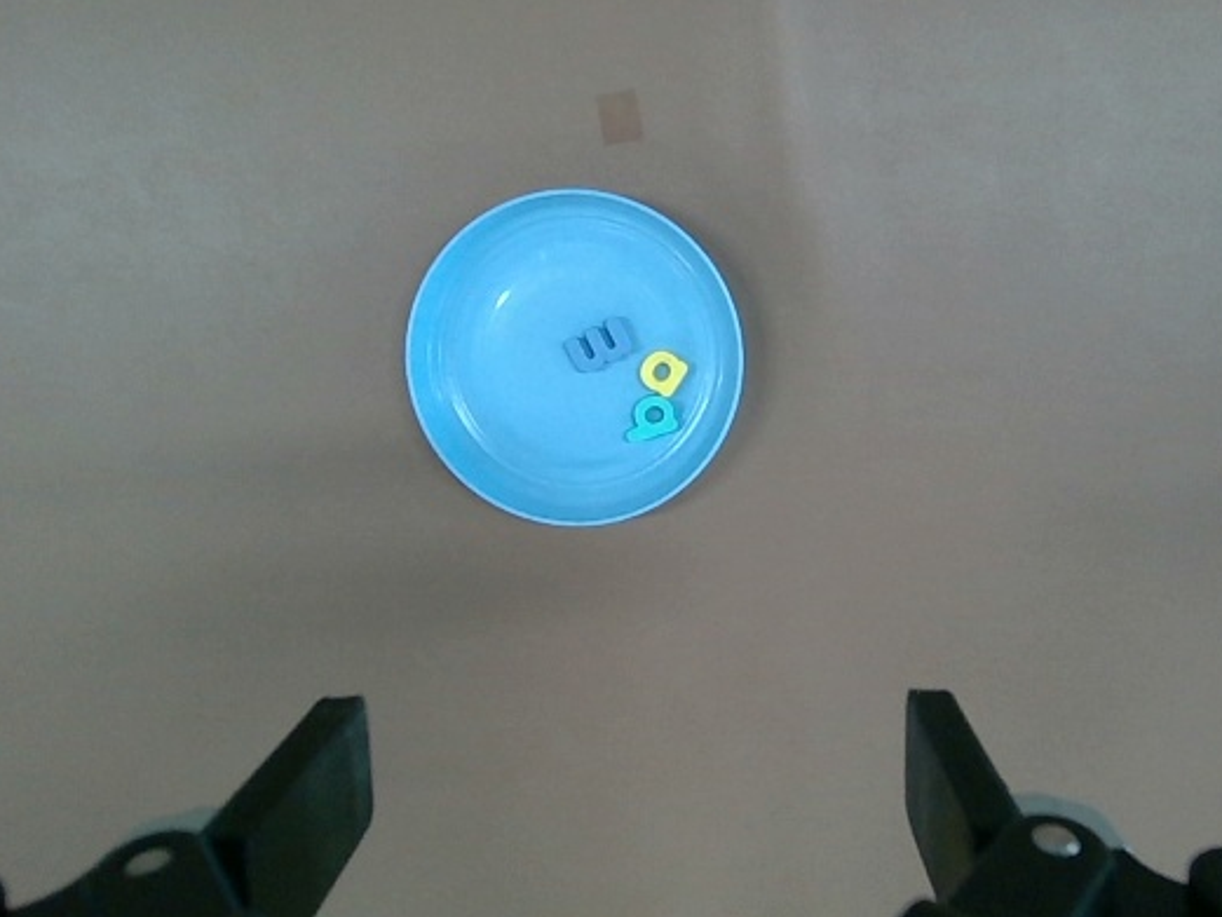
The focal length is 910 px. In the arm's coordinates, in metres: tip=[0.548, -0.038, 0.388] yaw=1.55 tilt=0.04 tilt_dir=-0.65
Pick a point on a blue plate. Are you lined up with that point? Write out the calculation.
Blue plate: at (493, 296)
Spot straight below the gripper: (698, 392)
Error right in the picture ~ -0.122 m
Error up in the picture ~ 0.060 m
Picture right, in the arm's axes = (cos(yaw), sin(yaw)) = (cos(1.55), sin(1.55)) = (0.021, 1.000)
Picture up, in the arm's axes = (-sin(yaw), cos(yaw)) = (-1.000, 0.021)
Move = error right * picture right + error up * picture up = -0.122 * (0.021, 1.000) + 0.060 * (-1.000, 0.021) = (-0.063, -0.121) m
Target = tip + move = (0.548, -0.038) + (-0.063, -0.121) = (0.485, -0.159) m
Distance to move = sqrt((-0.063)**2 + (-0.121)**2) = 0.136 m
Lined up (within 0.02 m)? 0.136 >= 0.02, so no
